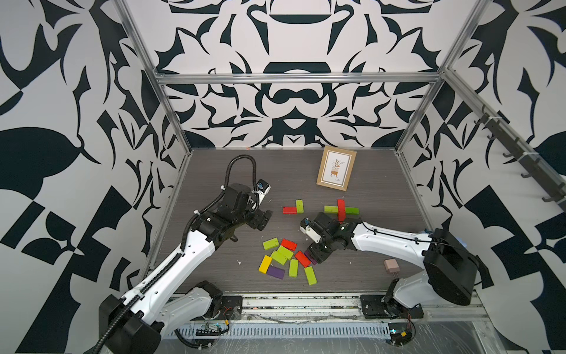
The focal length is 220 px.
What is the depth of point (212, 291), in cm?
66.3
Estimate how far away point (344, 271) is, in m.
0.835
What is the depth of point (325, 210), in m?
0.980
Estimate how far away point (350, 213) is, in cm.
97.8
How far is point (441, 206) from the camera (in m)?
0.958
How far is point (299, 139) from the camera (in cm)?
122.7
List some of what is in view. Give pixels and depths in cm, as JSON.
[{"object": "dark green block", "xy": [350, 210], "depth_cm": 99.0}, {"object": "red block pile", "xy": [288, 244], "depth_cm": 88.6}, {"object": "yellow block", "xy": [264, 266], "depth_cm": 83.6}, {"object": "lime block left of pile", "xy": [271, 243], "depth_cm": 89.1}, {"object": "lime block pair", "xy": [281, 255], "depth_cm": 86.0}, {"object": "pink beige small box", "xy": [393, 266], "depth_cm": 78.6}]
